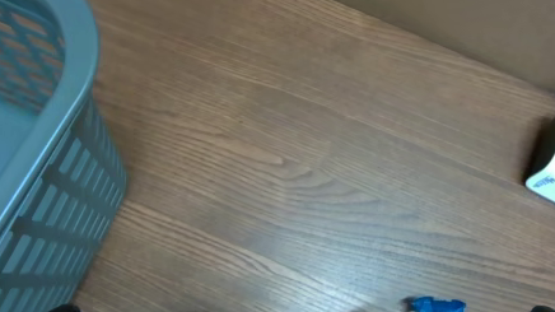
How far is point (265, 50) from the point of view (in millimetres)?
573

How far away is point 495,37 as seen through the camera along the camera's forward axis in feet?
1.83

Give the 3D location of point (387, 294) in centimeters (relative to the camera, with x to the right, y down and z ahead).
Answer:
(13.1, 16.5, 47.4)

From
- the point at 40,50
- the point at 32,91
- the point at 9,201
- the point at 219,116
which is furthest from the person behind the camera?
the point at 219,116

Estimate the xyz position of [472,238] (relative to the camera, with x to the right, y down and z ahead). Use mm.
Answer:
(249, 105, 506)

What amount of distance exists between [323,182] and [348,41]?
212 mm

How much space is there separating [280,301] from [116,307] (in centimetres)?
18.0

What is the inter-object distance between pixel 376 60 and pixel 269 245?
298mm

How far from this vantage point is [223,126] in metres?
0.53

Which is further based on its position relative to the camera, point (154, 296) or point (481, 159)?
point (481, 159)

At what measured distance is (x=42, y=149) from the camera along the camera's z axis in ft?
0.75

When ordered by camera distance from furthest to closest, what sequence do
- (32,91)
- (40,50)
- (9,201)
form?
1. (32,91)
2. (40,50)
3. (9,201)

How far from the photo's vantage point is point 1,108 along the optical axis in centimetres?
50.3

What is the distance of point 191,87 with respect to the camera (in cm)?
54.6

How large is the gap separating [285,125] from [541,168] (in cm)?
32.9

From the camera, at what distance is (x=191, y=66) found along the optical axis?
1.824 feet

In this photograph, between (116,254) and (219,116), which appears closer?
(116,254)

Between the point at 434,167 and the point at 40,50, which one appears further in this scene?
the point at 434,167

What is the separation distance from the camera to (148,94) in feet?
1.76

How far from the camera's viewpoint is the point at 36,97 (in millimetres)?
451

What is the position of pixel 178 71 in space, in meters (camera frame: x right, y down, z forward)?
(-0.127, -0.108, 0.552)

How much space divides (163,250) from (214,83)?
0.726ft

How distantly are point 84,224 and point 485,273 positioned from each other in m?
0.46
